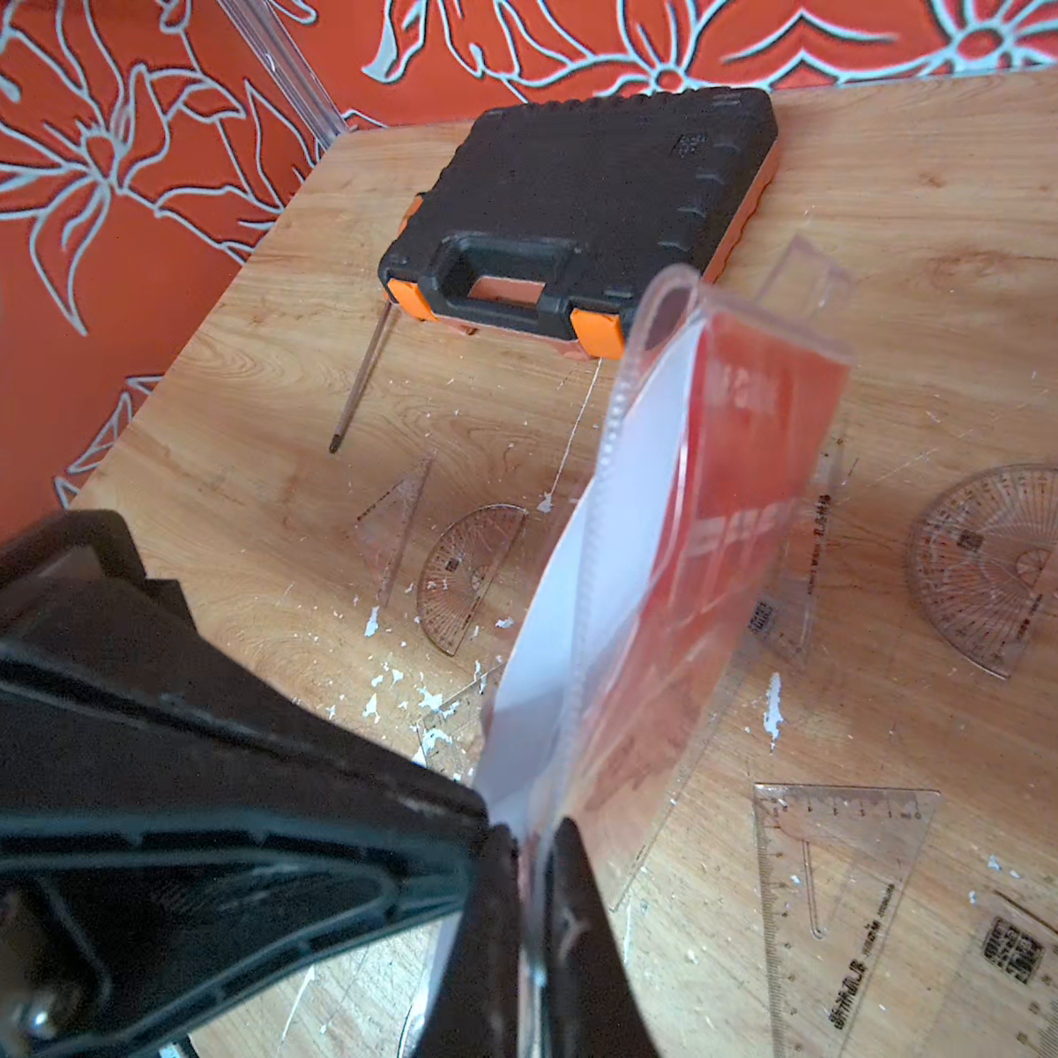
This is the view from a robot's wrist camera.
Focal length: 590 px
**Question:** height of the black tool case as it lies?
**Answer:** 2.3 in

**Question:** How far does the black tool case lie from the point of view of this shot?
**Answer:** 16.4 in

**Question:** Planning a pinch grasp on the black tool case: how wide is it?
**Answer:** 10.9 in

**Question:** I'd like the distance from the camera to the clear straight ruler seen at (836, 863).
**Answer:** 9.6 in

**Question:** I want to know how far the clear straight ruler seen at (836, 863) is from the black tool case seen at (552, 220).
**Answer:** 15.2 in

